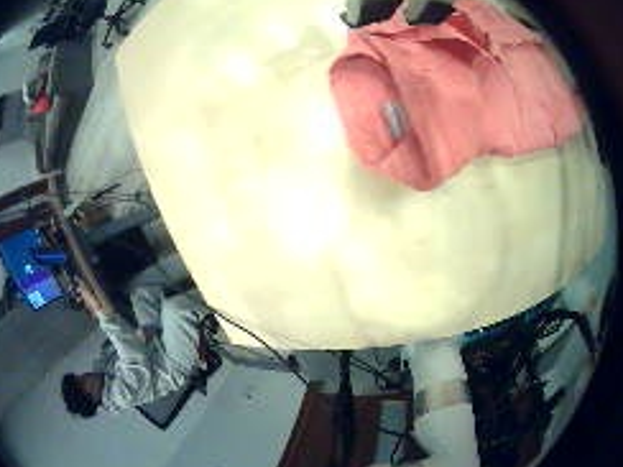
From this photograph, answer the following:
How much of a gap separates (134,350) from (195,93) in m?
1.092

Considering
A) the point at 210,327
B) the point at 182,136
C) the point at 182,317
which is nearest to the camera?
the point at 182,136

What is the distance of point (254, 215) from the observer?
0.839ft

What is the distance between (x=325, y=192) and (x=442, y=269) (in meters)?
0.184

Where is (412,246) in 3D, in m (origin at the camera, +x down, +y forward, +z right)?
(0.015, 0.229, 0.126)

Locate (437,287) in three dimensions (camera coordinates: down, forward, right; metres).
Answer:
(0.071, 0.240, 0.178)

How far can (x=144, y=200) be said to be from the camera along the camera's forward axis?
1237 millimetres

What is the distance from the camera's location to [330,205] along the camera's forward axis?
0.758 feet

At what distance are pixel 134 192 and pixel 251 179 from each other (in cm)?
183.4

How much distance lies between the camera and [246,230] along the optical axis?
267mm

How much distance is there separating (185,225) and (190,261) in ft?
0.251

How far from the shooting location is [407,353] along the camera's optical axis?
12.55 inches

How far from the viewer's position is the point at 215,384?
138.1 centimetres

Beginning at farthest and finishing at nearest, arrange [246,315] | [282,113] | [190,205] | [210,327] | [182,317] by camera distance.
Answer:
1. [210,327]
2. [182,317]
3. [246,315]
4. [190,205]
5. [282,113]

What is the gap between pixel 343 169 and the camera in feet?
0.699

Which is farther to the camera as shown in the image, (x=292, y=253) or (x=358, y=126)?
(x=292, y=253)

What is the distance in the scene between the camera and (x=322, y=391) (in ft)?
4.108

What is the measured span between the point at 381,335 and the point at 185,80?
50.5 centimetres

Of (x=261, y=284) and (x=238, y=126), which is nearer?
(x=238, y=126)

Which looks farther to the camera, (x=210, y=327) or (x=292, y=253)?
(x=210, y=327)

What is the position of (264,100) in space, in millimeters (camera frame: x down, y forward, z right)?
(-160, 197, -50)

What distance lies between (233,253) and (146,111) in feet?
1.005

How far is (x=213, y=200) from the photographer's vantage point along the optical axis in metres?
0.260
